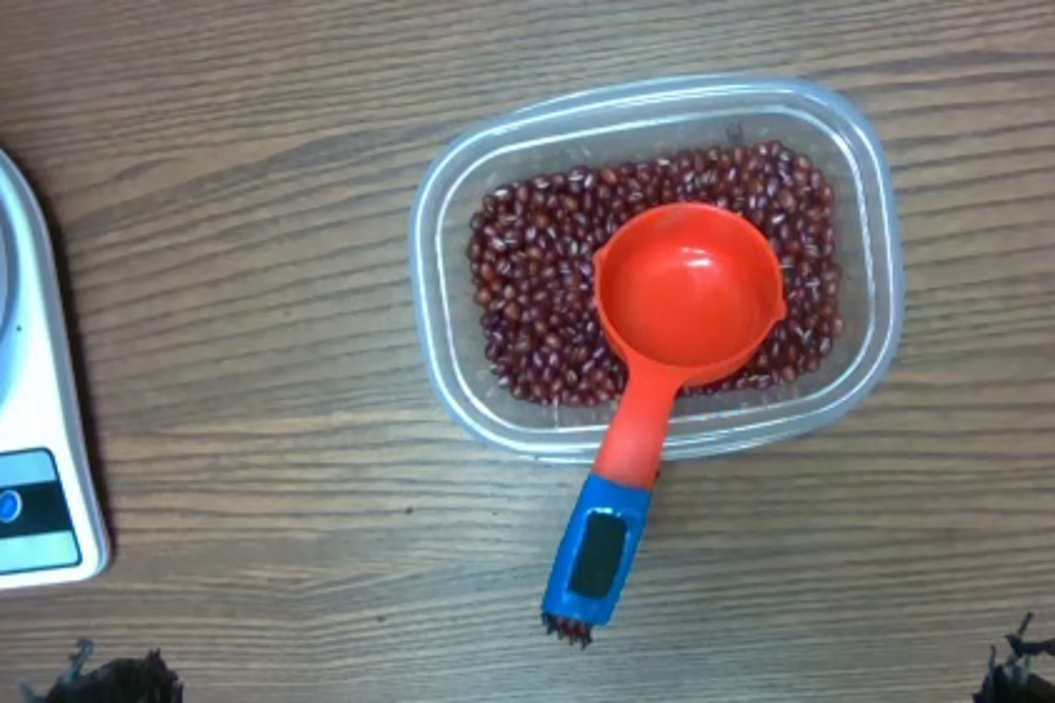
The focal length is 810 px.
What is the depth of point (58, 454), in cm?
35.1
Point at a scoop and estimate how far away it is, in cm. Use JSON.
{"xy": [691, 273], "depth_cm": 28.6}
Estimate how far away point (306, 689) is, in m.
0.369
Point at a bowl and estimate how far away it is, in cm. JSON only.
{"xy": [641, 121], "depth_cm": 26.7}
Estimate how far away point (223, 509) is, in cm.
36.7
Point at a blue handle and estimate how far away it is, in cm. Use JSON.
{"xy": [596, 556], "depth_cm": 25.6}
